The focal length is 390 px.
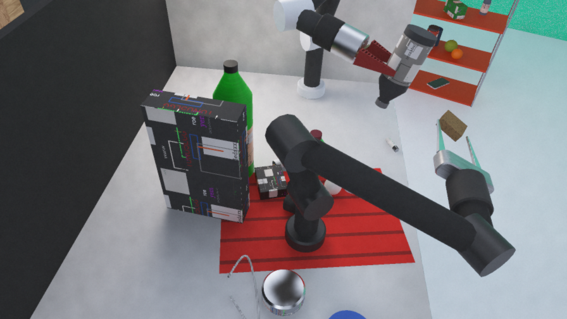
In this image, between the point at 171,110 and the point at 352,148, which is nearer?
the point at 171,110

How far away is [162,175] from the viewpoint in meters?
0.852

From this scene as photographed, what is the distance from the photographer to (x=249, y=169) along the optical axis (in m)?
0.997

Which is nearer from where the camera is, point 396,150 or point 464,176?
point 464,176

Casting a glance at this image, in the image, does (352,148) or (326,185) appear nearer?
(326,185)

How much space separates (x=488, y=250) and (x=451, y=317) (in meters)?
1.058

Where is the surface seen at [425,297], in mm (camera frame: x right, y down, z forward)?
(285, 278, 793)

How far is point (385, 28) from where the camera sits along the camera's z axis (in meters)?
1.228

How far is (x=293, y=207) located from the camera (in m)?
0.911

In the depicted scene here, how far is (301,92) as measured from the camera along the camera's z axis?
127.5 cm

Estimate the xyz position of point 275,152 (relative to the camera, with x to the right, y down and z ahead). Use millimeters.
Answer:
(-13, -11, 660)

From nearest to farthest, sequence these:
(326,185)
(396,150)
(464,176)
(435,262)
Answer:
1. (464,176)
2. (326,185)
3. (396,150)
4. (435,262)

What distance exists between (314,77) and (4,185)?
2.852 ft

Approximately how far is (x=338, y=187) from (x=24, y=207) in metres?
0.644

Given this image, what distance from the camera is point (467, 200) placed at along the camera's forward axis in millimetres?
673

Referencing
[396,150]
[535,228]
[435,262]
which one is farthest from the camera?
[535,228]

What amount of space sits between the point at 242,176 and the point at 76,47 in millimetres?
423

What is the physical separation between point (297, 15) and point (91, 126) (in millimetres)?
522

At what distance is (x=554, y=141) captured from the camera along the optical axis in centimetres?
228.0

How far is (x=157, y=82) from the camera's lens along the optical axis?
4.052ft

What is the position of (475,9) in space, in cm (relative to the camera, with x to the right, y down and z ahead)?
(115.5, -90.0, 237.4)

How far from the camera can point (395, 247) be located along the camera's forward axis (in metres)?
0.875

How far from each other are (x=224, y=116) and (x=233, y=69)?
0.149 metres
